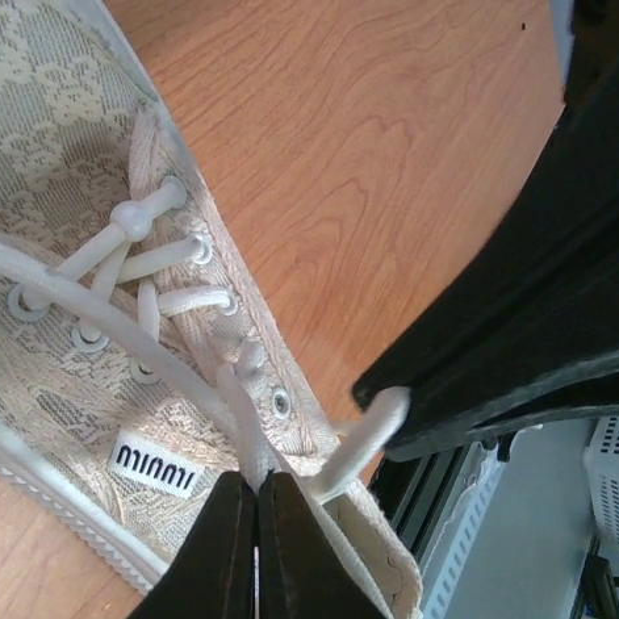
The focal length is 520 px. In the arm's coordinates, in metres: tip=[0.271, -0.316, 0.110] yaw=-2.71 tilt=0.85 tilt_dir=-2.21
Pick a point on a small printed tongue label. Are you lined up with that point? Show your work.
Small printed tongue label: at (141, 460)
Going straight down, the gripper lands at: (137, 452)
Offset right in the image ≈ 0.001 m
Offset up in the image ≈ -0.003 m
Image right, in the arm's axes = (cos(yaw), sin(yaw)) = (cos(-2.71), sin(-2.71)) = (-0.908, -0.418)
Image up, in the arm's axes = (-sin(yaw), cos(yaw)) = (0.418, -0.908)
Move = offset right · image right + offset up · image up = 0.001 · (-0.908, -0.418) + (-0.003) · (0.418, -0.908) = (-0.002, 0.002) m
Goal = tip + move = (0.271, -0.316) + (-0.002, 0.002) = (0.269, -0.314) m
Distance to move = √((-0.002)² + 0.002²) = 0.003 m
Lined up (within 0.02 m)? 0.003 < 0.02, so yes
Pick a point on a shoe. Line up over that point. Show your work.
Shoe: at (20, 335)
Going straight down, the gripper lands at: (137, 452)
Offset right in the image ≈ -0.024 m
Offset up in the image ≈ 0.030 m
Image right, in the arm's axes = (cos(yaw), sin(yaw)) = (cos(-2.71), sin(-2.71)) = (-0.908, -0.418)
Image up, in the arm's axes = (-sin(yaw), cos(yaw)) = (0.418, -0.908)
Move = offset right · image right + offset up · image up = -0.024 · (-0.908, -0.418) + 0.030 · (0.418, -0.908) = (0.034, -0.017) m
Goal = tip + move = (0.271, -0.316) + (0.034, -0.017) = (0.305, -0.333) m
Distance to move = √(0.034² + (-0.017)²) = 0.038 m
Lined up before the move (within 0.02 m)? 0.038 ≥ 0.02, so no
